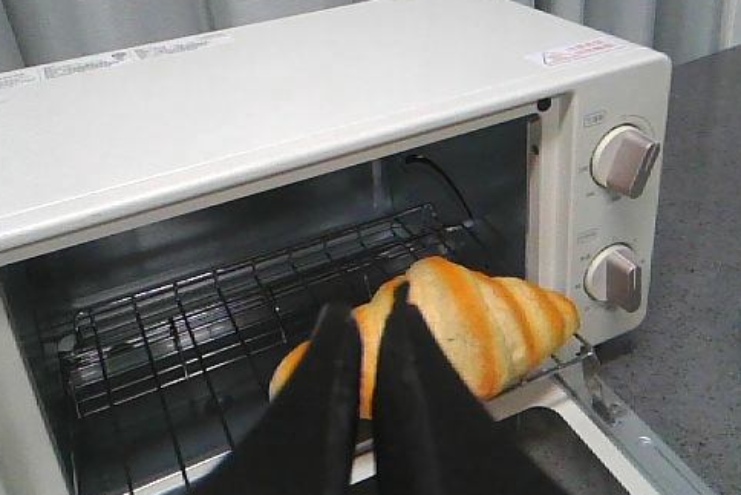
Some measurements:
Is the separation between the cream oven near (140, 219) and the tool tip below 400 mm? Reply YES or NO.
YES.
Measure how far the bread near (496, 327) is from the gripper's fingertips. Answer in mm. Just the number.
237
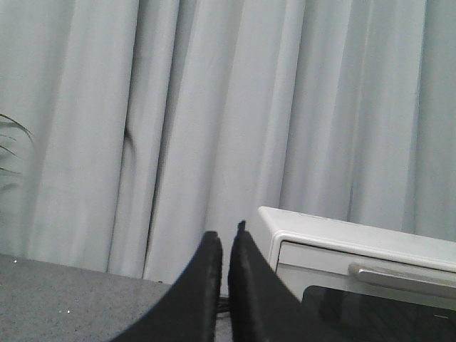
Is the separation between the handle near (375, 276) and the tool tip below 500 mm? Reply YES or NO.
YES.
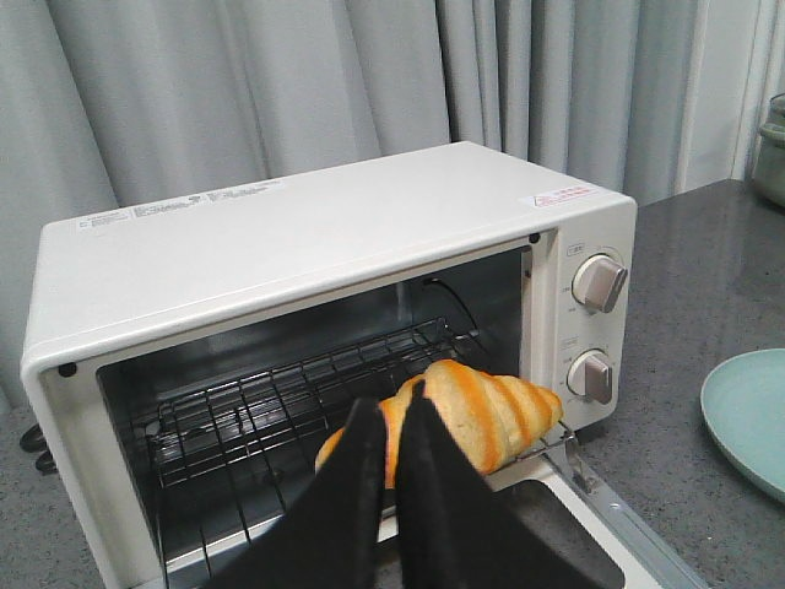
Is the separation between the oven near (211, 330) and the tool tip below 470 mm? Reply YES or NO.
YES.
